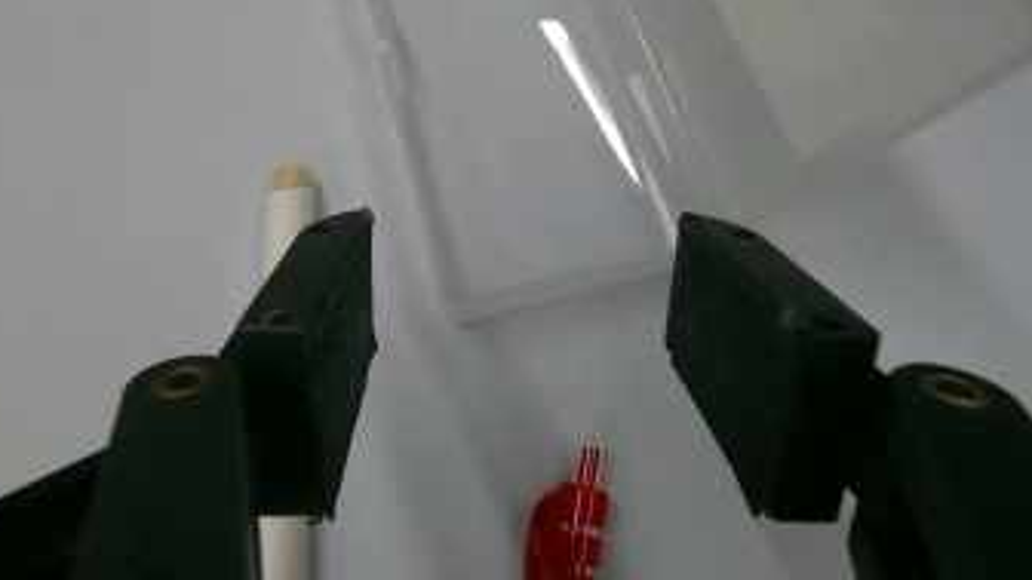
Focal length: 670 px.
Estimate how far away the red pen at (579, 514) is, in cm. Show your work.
Real size ≈ 1.5 cm
Edges: (537, 508), (606, 519)
Apparent size = sqrt((606 - 537)^2 + (519 - 508)^2) = 70 px
Distance = focal length * real size / apparent size = 670 * 1.5 / 70 = 14.4 cm
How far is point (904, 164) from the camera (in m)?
0.184
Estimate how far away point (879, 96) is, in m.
0.127
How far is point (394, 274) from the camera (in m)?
0.177
